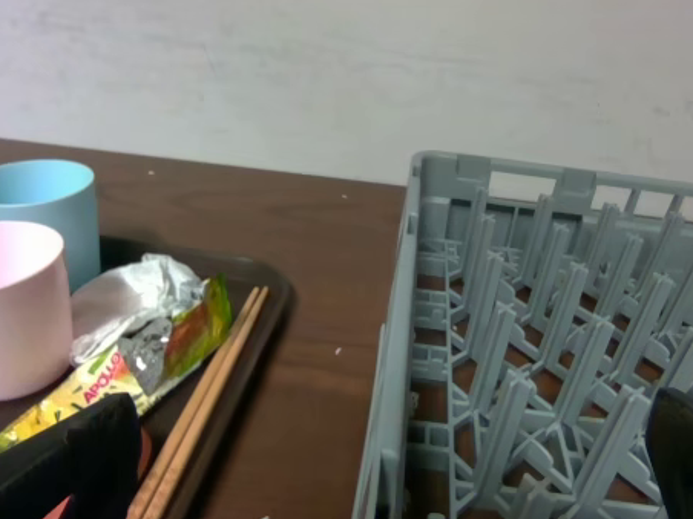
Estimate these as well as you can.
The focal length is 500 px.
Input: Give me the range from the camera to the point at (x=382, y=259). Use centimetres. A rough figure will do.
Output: 46
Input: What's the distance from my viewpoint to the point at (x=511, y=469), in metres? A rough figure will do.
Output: 0.26
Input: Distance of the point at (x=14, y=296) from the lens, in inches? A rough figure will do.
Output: 10
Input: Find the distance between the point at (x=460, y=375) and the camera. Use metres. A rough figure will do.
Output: 0.33
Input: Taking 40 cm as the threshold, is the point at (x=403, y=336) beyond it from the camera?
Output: nope
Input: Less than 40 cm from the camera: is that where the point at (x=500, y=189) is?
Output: nope
